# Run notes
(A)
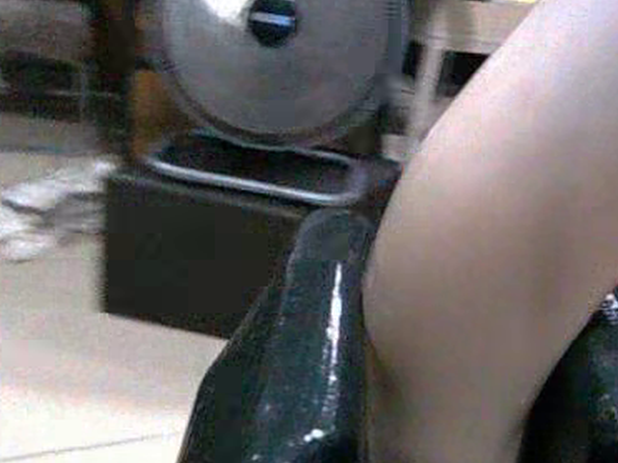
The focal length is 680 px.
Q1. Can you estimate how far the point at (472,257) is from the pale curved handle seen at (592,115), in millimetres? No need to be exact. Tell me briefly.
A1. Roughly 16 mm.

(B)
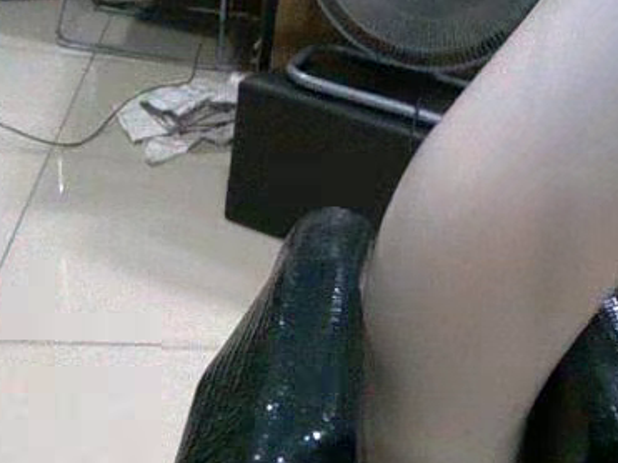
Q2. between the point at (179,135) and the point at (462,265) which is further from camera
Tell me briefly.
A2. It would be the point at (179,135).

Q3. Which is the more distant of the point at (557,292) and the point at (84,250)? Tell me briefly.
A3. the point at (84,250)

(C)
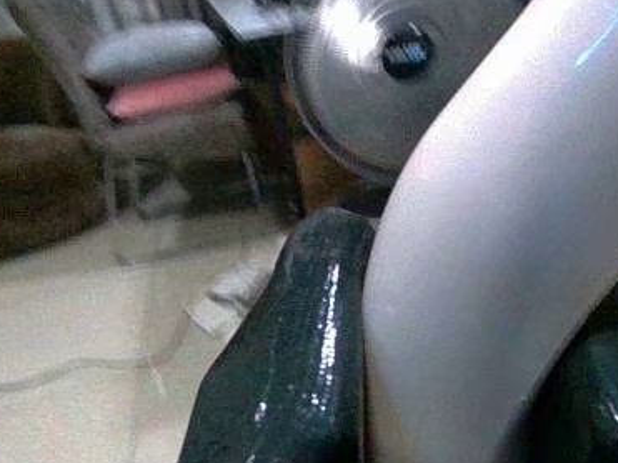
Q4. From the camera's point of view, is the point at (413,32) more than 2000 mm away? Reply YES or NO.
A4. NO

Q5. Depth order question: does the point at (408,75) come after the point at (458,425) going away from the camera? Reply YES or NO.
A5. YES

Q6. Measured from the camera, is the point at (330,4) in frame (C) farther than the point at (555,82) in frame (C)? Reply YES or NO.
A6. YES

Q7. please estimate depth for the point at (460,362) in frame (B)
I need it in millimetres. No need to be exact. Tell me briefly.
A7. It's about 64 mm away.

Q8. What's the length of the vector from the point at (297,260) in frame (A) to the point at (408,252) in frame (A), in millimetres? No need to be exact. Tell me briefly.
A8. approx 14 mm

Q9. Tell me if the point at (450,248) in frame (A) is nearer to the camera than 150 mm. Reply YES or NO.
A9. YES

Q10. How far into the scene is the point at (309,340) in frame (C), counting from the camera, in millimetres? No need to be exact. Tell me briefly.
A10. Roughly 61 mm from the viewpoint.

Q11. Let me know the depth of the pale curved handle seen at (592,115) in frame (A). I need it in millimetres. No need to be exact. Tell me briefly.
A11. The camera is 55 mm from the pale curved handle seen at (592,115) in frame (A).

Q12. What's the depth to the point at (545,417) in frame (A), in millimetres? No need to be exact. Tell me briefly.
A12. Looks like 66 mm.

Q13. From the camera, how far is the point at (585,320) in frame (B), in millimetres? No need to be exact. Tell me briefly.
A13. Approximately 62 mm.

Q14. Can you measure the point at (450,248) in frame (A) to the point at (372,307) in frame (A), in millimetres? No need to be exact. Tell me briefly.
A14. Looks like 11 mm.

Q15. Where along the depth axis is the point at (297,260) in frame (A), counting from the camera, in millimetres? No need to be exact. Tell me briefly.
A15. It's about 72 mm away.

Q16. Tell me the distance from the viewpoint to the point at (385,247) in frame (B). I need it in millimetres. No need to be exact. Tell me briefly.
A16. Maybe 68 mm.

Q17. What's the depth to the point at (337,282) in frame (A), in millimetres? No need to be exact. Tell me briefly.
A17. Looks like 68 mm.

